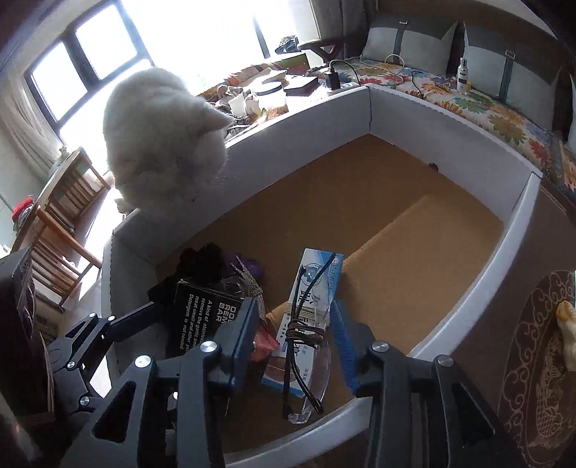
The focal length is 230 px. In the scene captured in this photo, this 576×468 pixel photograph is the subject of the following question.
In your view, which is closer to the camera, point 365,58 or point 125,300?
point 125,300

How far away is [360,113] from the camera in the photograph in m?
0.339

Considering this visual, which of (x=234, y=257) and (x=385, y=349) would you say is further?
(x=234, y=257)

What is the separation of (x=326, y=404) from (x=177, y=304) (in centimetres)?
16.5

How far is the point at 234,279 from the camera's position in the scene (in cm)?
19.9

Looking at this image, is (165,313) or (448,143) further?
(448,143)

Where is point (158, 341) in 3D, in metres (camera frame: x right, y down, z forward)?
(-0.154, 0.125, 0.211)

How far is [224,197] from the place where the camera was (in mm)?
319

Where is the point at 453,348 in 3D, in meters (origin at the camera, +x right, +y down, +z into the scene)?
(0.091, 0.061, 0.086)

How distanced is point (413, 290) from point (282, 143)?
0.259 m

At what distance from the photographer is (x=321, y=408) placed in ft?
0.517

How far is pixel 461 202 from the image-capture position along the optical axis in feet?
0.806

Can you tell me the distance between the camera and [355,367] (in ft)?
0.224

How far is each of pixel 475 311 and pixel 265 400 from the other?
19.8 cm

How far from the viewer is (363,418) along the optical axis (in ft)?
0.263

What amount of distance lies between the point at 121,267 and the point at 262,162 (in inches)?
9.57

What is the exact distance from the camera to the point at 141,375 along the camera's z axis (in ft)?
0.179

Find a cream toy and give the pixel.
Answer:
[569,332]

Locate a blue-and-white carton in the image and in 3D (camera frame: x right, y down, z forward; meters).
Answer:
(310,310), at (0.020, 0.069, 0.196)
